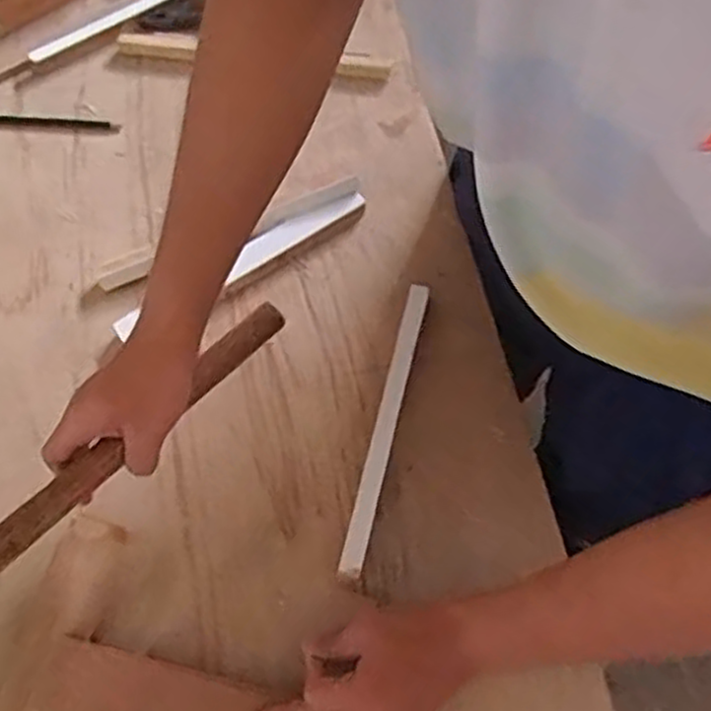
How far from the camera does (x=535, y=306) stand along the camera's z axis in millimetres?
495

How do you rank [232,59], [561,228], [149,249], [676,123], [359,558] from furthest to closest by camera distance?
[149,249] → [359,558] → [232,59] → [561,228] → [676,123]

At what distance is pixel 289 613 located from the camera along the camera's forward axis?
1.915 ft

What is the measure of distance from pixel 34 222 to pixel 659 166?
0.616 metres

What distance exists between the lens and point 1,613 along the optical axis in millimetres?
570

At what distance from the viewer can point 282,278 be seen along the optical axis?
0.694 meters

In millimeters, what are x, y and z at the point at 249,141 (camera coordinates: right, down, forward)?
(-65, -131, 472)

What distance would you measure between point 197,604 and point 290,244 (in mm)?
316

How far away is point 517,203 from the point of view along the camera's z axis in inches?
16.05

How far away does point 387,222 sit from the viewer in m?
0.727

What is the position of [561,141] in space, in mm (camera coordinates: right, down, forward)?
(85, -89, 327)

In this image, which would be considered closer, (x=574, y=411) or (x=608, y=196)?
(x=608, y=196)

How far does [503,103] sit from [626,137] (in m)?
0.079

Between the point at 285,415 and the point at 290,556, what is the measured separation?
118 millimetres

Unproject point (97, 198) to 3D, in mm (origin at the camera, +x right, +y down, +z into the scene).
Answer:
(-252, -152, 744)

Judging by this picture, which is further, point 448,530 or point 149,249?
point 149,249

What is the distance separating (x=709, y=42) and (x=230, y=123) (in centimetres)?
29.7

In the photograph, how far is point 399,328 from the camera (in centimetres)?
67.5

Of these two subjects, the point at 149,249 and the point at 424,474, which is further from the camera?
the point at 149,249

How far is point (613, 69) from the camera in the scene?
26.8 centimetres

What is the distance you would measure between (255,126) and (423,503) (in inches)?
12.39

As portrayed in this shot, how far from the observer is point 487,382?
2.139 ft

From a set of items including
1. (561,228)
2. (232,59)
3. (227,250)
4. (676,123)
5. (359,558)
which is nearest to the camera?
(676,123)
